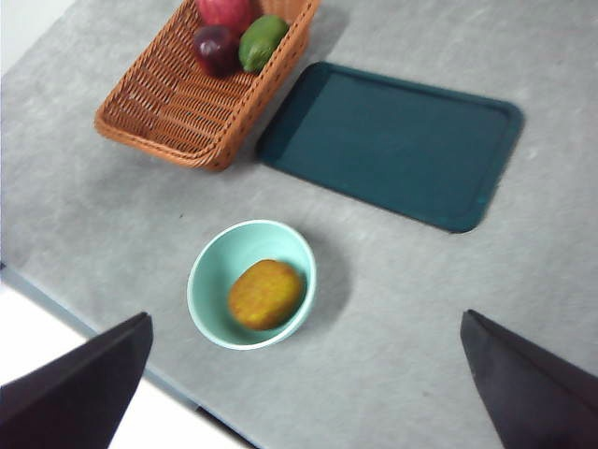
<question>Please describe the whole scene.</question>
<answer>A camera looks down at a grey surface, with two dark gripper fingers showing at the lower left and right edges. A brown woven basket at the top left holds a red, a dark purple and a green item, and an empty dark green tray lies to its right. Below them is a light teal bowl containing a rounded brownish-orange object.</answer>
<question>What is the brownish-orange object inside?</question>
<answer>The light teal bowl</answer>
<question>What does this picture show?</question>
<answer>A grey surface seen from above holds a woven basket of fruit or vegetable items, a dark green tray and a light teal bowl with a brownish-orange object in it.</answer>
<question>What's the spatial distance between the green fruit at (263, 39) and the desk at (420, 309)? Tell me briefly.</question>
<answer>Roughly 0.357 m in a straight line.</answer>
